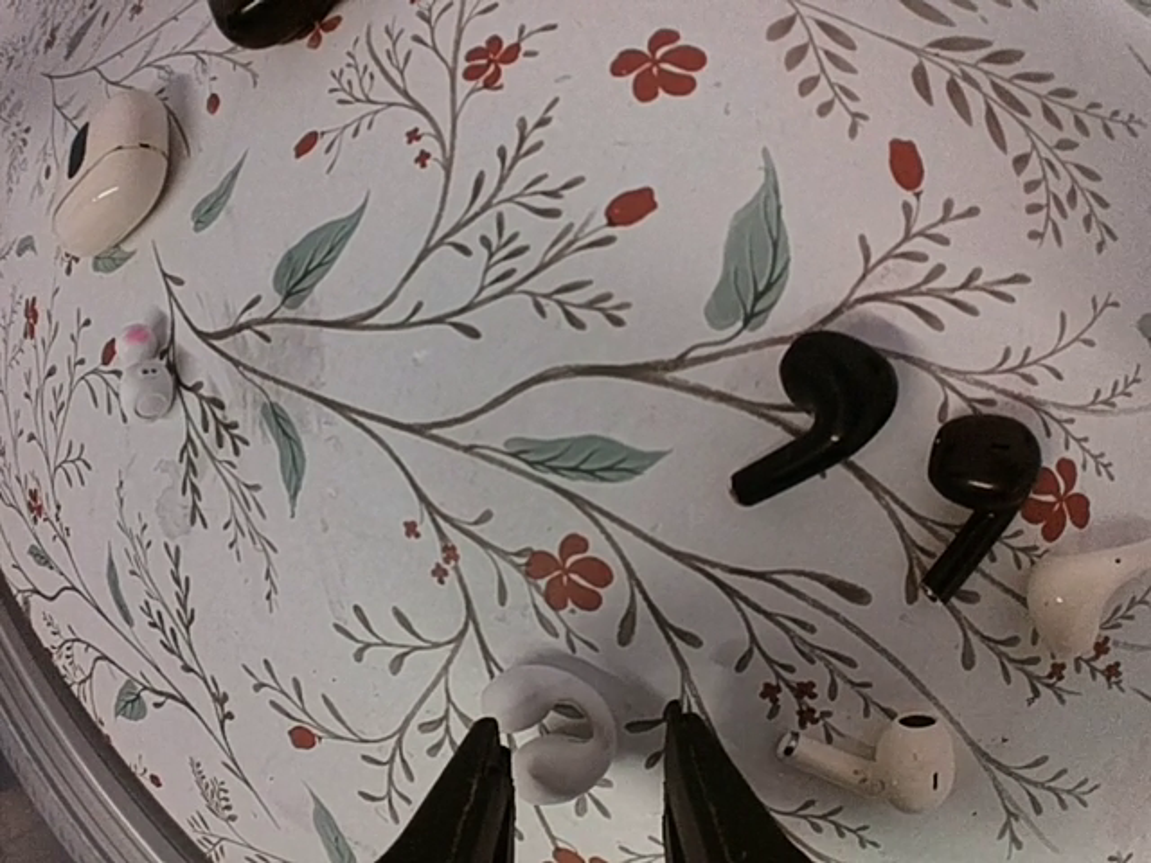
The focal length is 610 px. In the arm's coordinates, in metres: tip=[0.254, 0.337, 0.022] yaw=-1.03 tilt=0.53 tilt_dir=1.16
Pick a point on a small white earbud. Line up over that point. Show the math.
Small white earbud: pixel (558, 765)
Where the gripper would land: (606, 710)
Error right in the image ~ -0.007 m
Error up in the image ~ -0.010 m
Image right, in the arm's axes = (cos(yaw), sin(yaw)) = (cos(-1.03), sin(-1.03)) = (0.515, -0.857)
Image up, in the arm's axes = (-sin(yaw), cos(yaw)) = (0.857, 0.515)
Move = error right * image right + error up * image up = -0.007 * (0.515, -0.857) + (-0.010) * (0.857, 0.515) = (-0.012, 0.001) m
Target = tip + move = (0.254, 0.337) + (-0.012, 0.001) = (0.242, 0.338) m
Distance to move = sqrt((-0.012)**2 + 0.001**2) = 0.012 m
Lined up before moving (within 0.02 m)? 0.012 < 0.02, so yes
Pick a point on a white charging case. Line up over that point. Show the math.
White charging case: pixel (117, 157)
Where the gripper would land: (606, 710)
Error right in the image ~ -0.130 m
Error up in the image ~ 0.129 m
Image right, in the arm's axes = (cos(yaw), sin(yaw)) = (cos(-1.03), sin(-1.03)) = (0.515, -0.857)
Image up, in the arm's axes = (-sin(yaw), cos(yaw)) = (0.857, 0.515)
Move = error right * image right + error up * image up = -0.130 * (0.515, -0.857) + 0.129 * (0.857, 0.515) = (0.044, 0.178) m
Target = tip + move = (0.254, 0.337) + (0.044, 0.178) = (0.298, 0.515) m
Distance to move = sqrt(0.044**2 + 0.178**2) = 0.183 m
Lined up before moving (within 0.02 m)? 0.183 >= 0.02, so no
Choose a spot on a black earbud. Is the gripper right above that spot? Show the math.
Black earbud: pixel (837, 376)
Where the gripper would land: (606, 710)
Error right in the image ~ 0.039 m
Error up in the image ~ 0.058 m
Image right, in the arm's axes = (cos(yaw), sin(yaw)) = (cos(-1.03), sin(-1.03)) = (0.515, -0.857)
Image up, in the arm's axes = (-sin(yaw), cos(yaw)) = (0.857, 0.515)
Move = error right * image right + error up * image up = 0.039 * (0.515, -0.857) + 0.058 * (0.857, 0.515) = (0.070, -0.004) m
Target = tip + move = (0.254, 0.337) + (0.070, -0.004) = (0.324, 0.333) m
Distance to move = sqrt(0.070**2 + (-0.004)**2) = 0.070 m
Lined up (within 0.02 m)? 0.070 >= 0.02, so no
